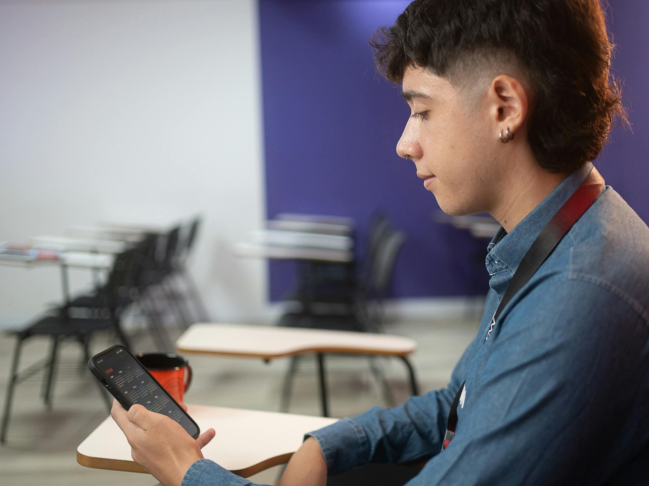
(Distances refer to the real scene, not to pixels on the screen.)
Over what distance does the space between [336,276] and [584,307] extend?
4029 millimetres

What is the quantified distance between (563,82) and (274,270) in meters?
4.67

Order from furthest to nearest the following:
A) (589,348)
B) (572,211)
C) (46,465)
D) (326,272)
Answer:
(326,272) > (46,465) > (572,211) > (589,348)

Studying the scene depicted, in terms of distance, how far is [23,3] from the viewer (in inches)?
201

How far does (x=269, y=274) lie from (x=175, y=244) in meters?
1.07

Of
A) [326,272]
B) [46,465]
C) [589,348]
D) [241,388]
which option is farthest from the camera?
[326,272]

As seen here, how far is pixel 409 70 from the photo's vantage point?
34.4 inches

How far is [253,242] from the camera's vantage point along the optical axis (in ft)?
14.6

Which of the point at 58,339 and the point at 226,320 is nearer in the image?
the point at 58,339

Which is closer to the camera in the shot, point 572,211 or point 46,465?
point 572,211

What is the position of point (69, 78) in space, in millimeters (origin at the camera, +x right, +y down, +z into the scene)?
(-2132, -1383, 5179)

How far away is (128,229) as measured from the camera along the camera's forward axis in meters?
4.95

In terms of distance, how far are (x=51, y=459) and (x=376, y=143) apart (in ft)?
11.6

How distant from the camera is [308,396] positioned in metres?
3.34

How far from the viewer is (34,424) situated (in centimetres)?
310

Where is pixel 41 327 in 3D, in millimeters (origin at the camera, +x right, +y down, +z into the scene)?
(-1415, 424, 3105)

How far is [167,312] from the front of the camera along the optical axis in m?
5.22

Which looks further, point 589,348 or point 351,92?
point 351,92

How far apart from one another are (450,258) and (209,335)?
371 centimetres

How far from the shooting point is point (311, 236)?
14.9ft

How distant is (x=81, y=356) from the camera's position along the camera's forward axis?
4191mm

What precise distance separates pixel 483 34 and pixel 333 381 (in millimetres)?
3021

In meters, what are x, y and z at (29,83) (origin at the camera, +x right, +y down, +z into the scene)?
(-2.45, -1.33, 5.17)
